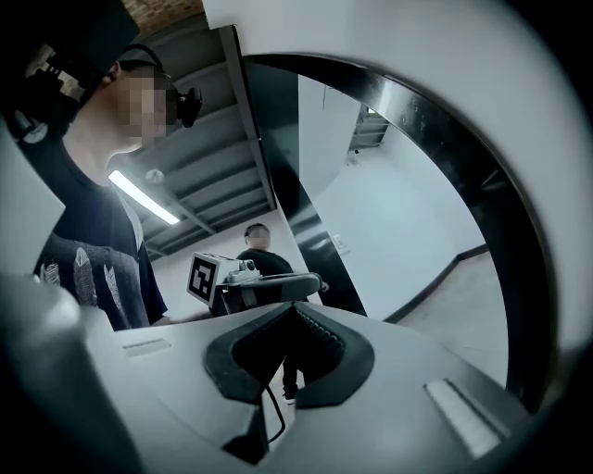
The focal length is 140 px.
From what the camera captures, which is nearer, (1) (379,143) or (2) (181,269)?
(2) (181,269)

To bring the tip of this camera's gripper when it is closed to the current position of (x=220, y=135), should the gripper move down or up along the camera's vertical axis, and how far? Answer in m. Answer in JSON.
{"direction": "up", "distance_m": 1.287}

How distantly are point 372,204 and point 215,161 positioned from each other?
2649 millimetres

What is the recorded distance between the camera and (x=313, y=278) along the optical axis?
17.3cm

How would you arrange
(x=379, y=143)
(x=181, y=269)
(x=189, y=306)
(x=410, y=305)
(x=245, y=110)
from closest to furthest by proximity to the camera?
(x=245, y=110) → (x=410, y=305) → (x=189, y=306) → (x=181, y=269) → (x=379, y=143)

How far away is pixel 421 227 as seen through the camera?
83.89 inches

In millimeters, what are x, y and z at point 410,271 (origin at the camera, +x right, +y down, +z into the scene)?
(1861, 591, 1866)

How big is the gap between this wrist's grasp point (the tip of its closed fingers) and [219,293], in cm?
11.3

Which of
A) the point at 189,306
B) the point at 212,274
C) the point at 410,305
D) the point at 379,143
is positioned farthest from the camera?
the point at 379,143

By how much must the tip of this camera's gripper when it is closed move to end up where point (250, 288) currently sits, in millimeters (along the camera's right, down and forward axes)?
(-51, 16, 65)

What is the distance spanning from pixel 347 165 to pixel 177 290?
4545 mm

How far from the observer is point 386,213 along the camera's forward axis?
2.256m

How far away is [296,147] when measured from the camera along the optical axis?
1.667 meters

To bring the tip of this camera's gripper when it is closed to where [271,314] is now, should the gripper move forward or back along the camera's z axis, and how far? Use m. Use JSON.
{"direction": "back", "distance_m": 0.020}

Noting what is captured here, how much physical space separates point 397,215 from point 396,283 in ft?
4.055

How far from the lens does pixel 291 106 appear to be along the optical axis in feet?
3.797

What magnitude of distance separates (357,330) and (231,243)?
3003 millimetres

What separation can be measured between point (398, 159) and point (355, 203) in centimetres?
186.0

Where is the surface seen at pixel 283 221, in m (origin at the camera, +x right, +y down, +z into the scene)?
(-0.252, -0.280, 2.832)

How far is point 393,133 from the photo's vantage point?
2435 millimetres

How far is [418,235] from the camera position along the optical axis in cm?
207.5

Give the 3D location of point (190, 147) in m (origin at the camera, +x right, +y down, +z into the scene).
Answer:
(-1.283, -1.075, 1.306)

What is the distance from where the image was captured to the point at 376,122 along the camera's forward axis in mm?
2295

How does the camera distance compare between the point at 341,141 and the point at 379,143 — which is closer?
the point at 341,141

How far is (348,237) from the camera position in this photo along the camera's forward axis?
2.123 meters

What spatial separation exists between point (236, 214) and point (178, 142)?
1.738m

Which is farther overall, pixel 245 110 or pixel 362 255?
pixel 362 255
